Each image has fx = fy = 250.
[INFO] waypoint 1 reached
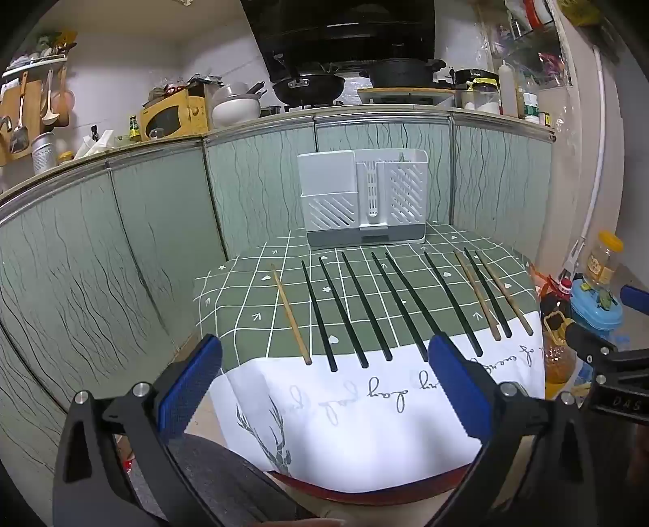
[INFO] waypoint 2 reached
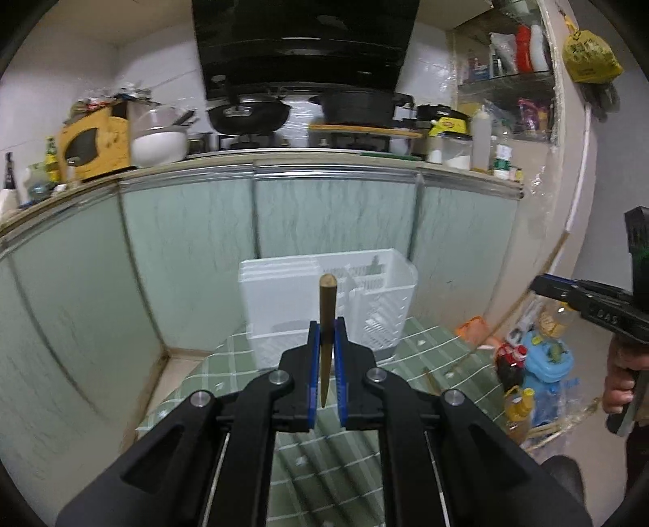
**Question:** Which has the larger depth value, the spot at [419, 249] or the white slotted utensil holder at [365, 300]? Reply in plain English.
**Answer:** The spot at [419, 249], it's more distant.

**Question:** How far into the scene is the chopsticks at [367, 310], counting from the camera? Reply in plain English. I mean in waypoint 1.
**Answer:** About 313 millimetres.

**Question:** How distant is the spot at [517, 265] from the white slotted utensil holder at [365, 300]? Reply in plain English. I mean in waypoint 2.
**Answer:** Close to 761 millimetres.

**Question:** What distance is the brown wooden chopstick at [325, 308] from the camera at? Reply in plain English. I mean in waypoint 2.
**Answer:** 105 millimetres or so.

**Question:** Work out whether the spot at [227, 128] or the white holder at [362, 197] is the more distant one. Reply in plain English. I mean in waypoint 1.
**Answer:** The spot at [227, 128] is farther.

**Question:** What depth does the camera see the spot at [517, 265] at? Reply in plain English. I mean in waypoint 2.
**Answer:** I'd say 715 millimetres.

